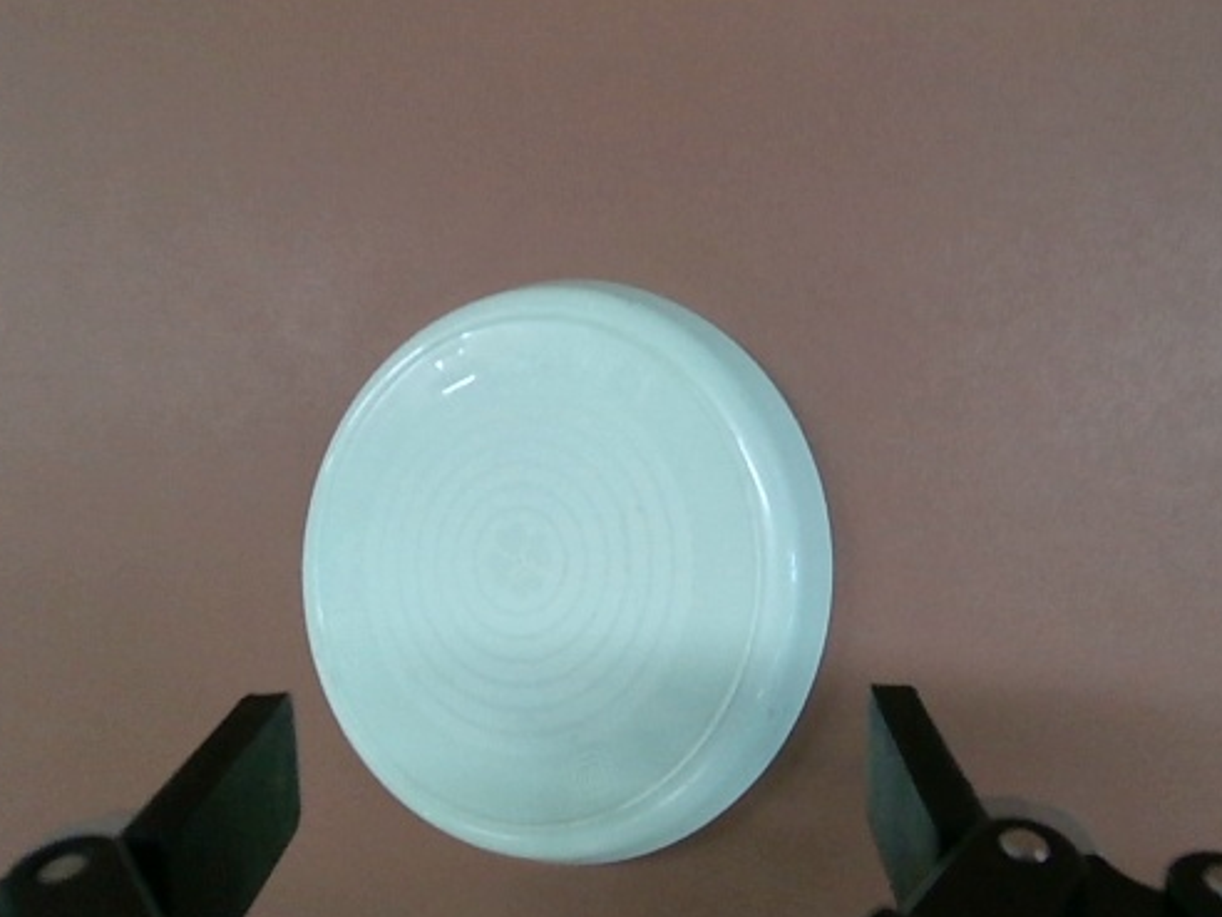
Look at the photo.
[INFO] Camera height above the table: 28.2 cm
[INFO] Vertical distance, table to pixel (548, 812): 2.2 cm
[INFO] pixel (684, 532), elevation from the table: 2.6 cm
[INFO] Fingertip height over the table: 12.5 cm
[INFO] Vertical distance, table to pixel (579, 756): 2.3 cm
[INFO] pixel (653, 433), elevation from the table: 2.8 cm
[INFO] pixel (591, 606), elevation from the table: 2.5 cm
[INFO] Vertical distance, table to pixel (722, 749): 2.3 cm
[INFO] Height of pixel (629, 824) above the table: 2.3 cm
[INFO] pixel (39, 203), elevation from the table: 0.0 cm
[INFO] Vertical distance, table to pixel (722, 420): 2.8 cm
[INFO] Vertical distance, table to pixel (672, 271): 0.0 cm
